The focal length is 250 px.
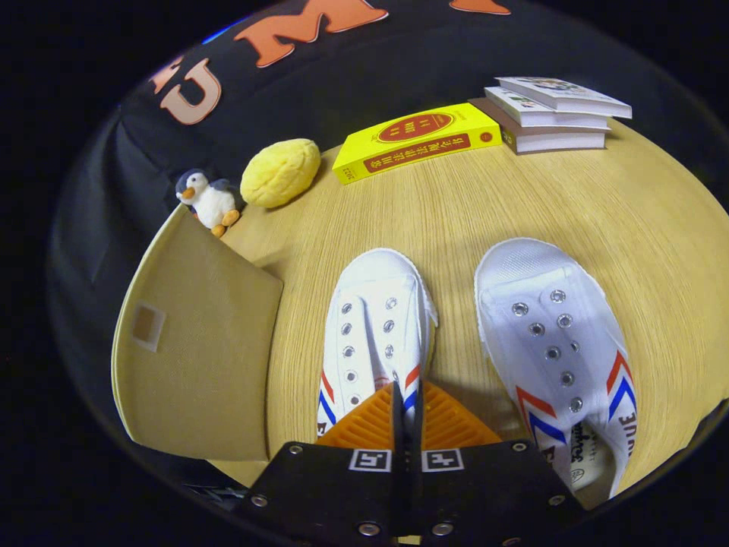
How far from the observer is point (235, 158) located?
704 mm

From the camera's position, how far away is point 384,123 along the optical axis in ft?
1.407

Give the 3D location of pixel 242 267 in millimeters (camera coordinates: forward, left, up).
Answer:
(256, 137, 8)

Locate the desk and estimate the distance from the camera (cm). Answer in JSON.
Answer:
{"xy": [461, 220], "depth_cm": 23.8}

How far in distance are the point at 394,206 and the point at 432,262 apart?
12.1 centimetres

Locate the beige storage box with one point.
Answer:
[199, 357]

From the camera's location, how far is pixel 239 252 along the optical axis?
18.02 inches

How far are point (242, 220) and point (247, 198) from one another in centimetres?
14.9

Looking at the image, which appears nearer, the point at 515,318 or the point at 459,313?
the point at 515,318

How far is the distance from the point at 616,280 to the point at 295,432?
12.67 inches

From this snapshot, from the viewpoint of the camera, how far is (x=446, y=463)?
54 mm

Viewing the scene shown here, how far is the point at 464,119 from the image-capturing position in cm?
30.3

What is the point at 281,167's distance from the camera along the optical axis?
389mm

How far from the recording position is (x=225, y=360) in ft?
0.652

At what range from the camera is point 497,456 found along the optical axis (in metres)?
0.051

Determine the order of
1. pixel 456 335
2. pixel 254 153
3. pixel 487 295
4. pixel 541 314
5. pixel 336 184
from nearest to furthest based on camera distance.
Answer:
pixel 541 314, pixel 487 295, pixel 456 335, pixel 336 184, pixel 254 153

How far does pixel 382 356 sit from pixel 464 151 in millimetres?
344

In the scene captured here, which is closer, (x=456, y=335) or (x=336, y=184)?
(x=456, y=335)

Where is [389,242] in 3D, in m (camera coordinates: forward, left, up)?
(0.268, -0.026, 0.038)
